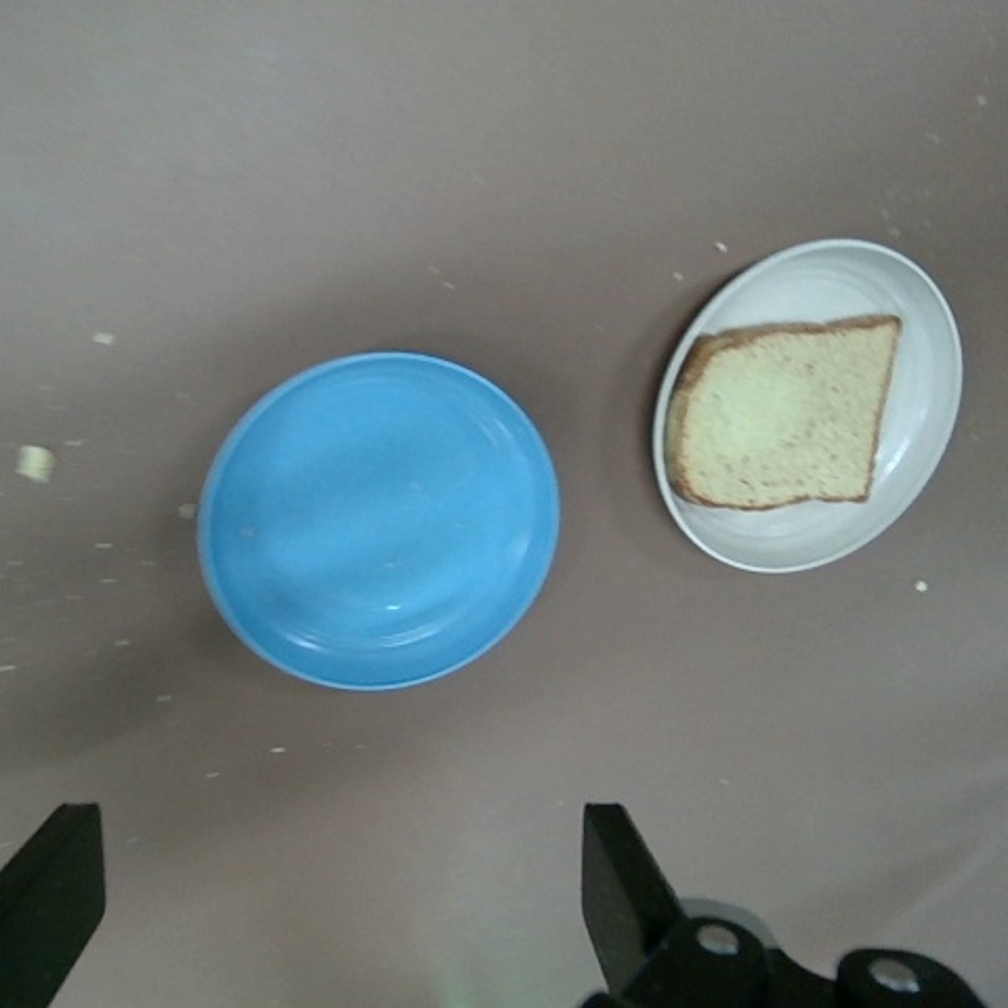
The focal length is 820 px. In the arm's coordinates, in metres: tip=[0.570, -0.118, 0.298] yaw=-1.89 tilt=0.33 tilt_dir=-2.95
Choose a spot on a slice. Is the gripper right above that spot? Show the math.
Slice: at (775, 404)
Spot straight below the gripper: (284, 432)
Error right in the picture: about 0.281 m
Error up in the picture: about 0.001 m
Picture right, in the arm's axes = (cos(yaw), sin(yaw)) = (cos(-1.89), sin(-1.89)) = (-0.314, -0.949)
Picture up, in the arm's axes = (-sin(yaw), cos(yaw)) = (0.949, -0.314)
Move = error right * picture right + error up * picture up = 0.281 * (-0.314, -0.949) + 0.001 * (0.949, -0.314) = (-0.087, -0.267) m
New position = tip + move = (0.570, -0.118) + (-0.087, -0.267) = (0.483, -0.385) m
Distance to move = sqrt((-0.087)^2 + (-0.267)^2) = 0.281 m
Lined up (within 0.02 m)? 0.281 >= 0.02, so no
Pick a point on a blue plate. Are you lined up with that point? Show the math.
Blue plate: at (379, 509)
Spot straight below the gripper: (284, 432)
Error right in the picture: about 0.050 m
Error up in the picture: about -0.050 m
Picture right, in the arm's axes = (cos(yaw), sin(yaw)) = (cos(-1.89), sin(-1.89)) = (-0.314, -0.949)
Picture up, in the arm's axes = (-sin(yaw), cos(yaw)) = (0.949, -0.314)
Move = error right * picture right + error up * picture up = 0.050 * (-0.314, -0.949) + (-0.050) * (0.949, -0.314) = (-0.063, -0.032) m
New position = tip + move = (0.570, -0.118) + (-0.063, -0.032) = (0.507, -0.150) m
Distance to move = sqrt((-0.063)^2 + (-0.032)^2) = 0.071 m
Lined up (within 0.02 m)? 0.071 >= 0.02, so no
